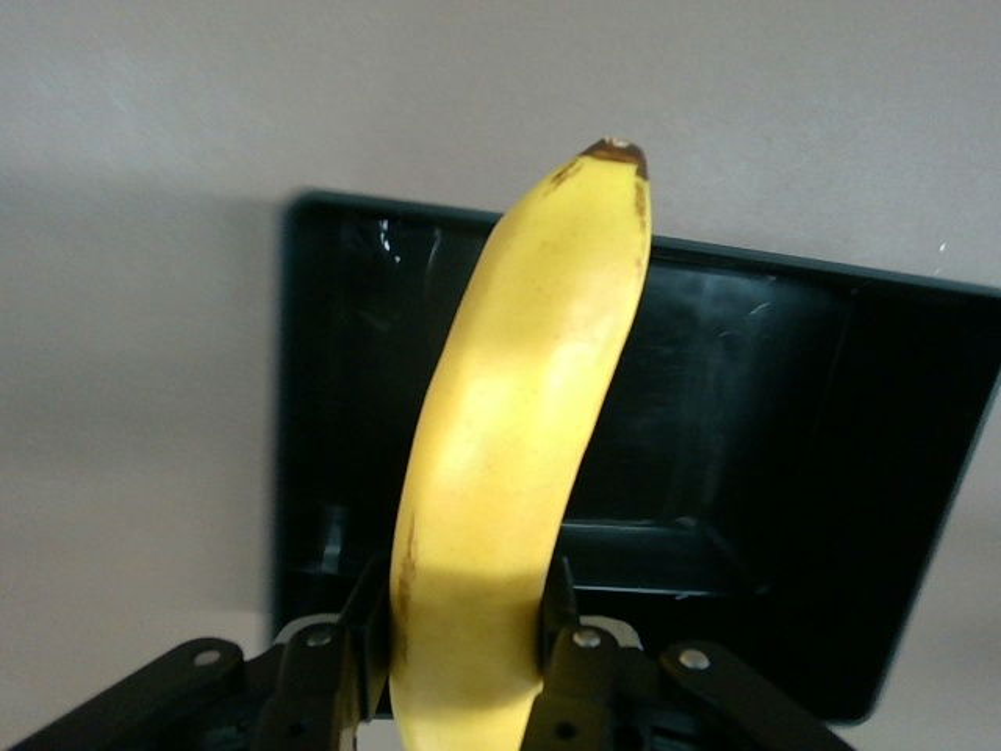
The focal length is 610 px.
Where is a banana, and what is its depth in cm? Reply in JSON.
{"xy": [516, 454], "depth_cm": 11.9}
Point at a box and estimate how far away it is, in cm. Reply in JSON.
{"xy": [751, 454], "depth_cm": 38.4}
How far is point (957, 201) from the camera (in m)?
0.35
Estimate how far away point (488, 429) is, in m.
0.12
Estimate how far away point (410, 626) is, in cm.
13.0
